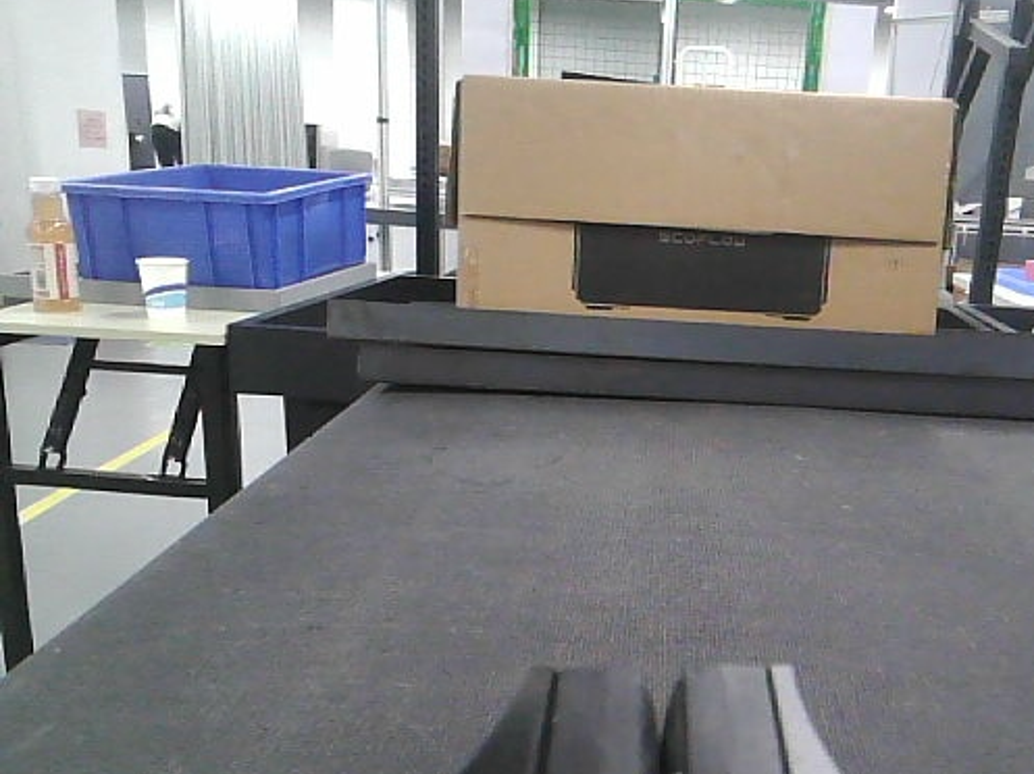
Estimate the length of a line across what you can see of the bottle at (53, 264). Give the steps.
Actual size ≈ 18.0 cm
Edges: (47, 178), (57, 311)
Size in the image = √((57 - 47)² + (311 - 178)²) = 133 px
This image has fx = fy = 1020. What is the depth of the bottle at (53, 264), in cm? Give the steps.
Depth = focal length × actual size / size in the image = 1020 × 18.0 / 133 = 138.0 cm
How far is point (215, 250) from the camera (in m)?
1.495
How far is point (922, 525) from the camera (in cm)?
68.7
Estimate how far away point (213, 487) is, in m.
1.442
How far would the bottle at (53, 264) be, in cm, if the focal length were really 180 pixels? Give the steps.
Depth = focal length × actual size / size in the image = 180 × 18.0 / 133 = 24.4 cm
